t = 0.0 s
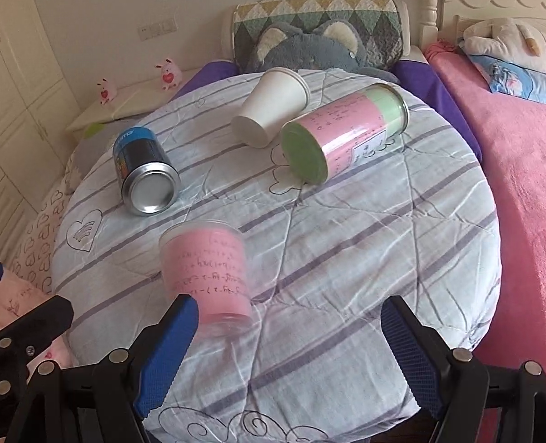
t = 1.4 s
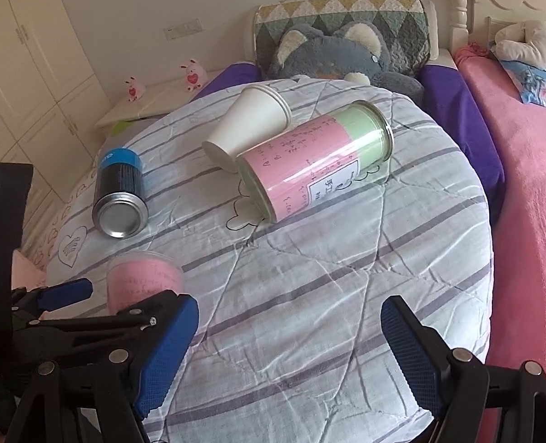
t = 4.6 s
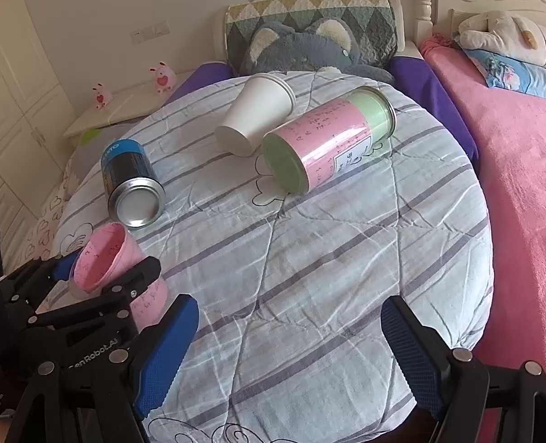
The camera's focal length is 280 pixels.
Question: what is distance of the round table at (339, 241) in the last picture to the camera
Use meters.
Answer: 0.228 m.

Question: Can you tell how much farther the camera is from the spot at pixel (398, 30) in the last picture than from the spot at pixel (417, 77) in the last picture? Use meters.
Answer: 0.104 m.

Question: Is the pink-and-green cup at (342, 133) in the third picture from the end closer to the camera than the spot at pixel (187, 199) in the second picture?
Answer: Yes.

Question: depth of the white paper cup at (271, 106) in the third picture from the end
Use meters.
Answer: 0.307 m.

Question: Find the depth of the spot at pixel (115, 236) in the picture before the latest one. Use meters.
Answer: 0.279 m.

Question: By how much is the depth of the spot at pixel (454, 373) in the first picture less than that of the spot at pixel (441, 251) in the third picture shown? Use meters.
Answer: 0.141 m.

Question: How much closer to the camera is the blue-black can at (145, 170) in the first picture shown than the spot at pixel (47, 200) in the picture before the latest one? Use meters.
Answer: 1.193 m.

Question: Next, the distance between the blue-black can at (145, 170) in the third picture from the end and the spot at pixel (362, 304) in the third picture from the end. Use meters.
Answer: 0.227 m.

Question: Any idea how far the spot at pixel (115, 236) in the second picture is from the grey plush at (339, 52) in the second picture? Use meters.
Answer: 0.837 m.

